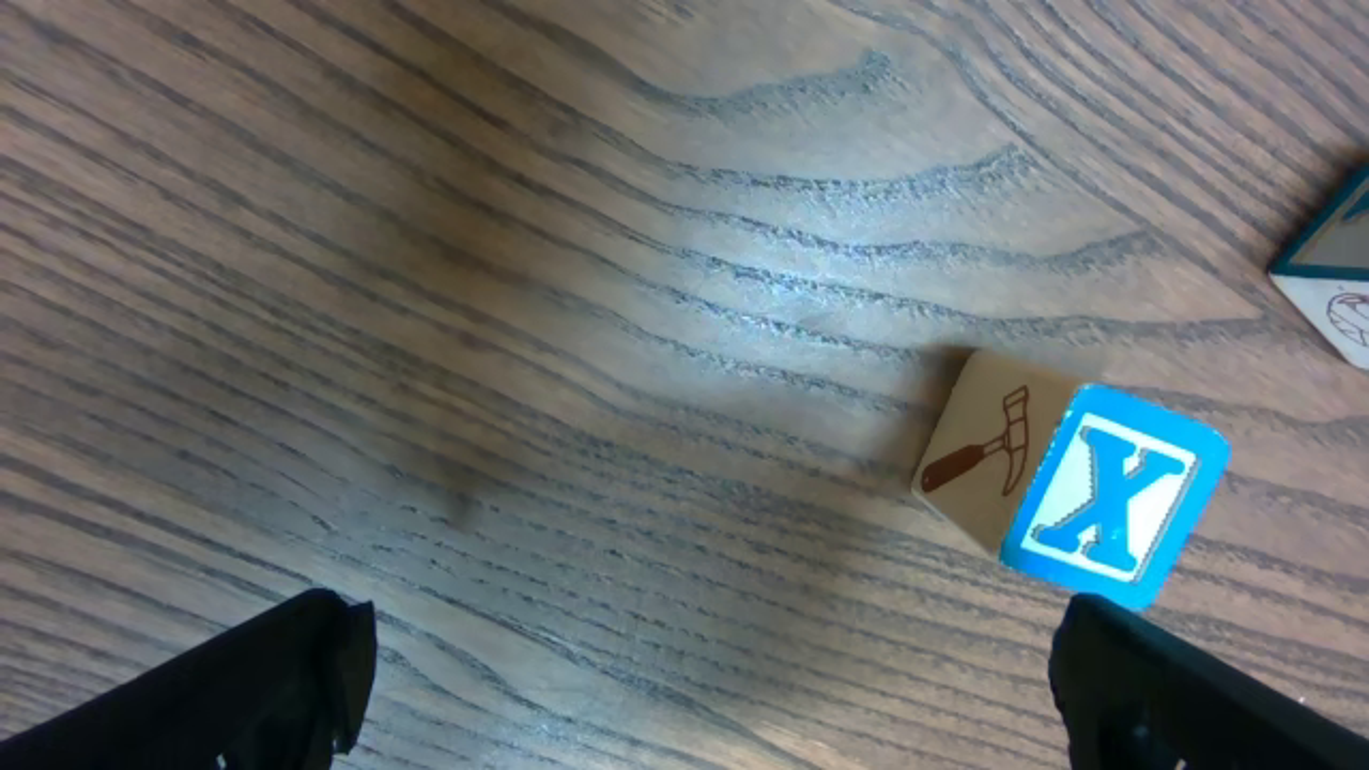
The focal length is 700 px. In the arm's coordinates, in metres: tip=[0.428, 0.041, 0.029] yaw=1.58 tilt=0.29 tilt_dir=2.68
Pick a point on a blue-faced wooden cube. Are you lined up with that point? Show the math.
Blue-faced wooden cube: at (1066, 469)
Going straight down, the gripper lands at: (655, 530)
Offset right in the picture: about 0.059 m
Offset up in the picture: about 0.019 m
Picture right, in the arm's axes = (cos(yaw), sin(yaw)) = (cos(1.58), sin(1.58)) = (-0.009, 1.000)
Picture up, in the arm's axes = (-sin(yaw), cos(yaw)) = (-1.000, -0.009)
Move = offset right * picture right + offset up * picture up = 0.059 * (-0.009, 1.000) + 0.019 * (-1.000, -0.009) = (-0.020, 0.059) m
Target = tip + move = (0.428, 0.041) + (-0.020, 0.059) = (0.408, 0.100) m
Length of the move = sqrt((-0.020)^2 + 0.059^2) = 0.062 m
Lined up (within 0.02 m)? 0.062 >= 0.02, so no
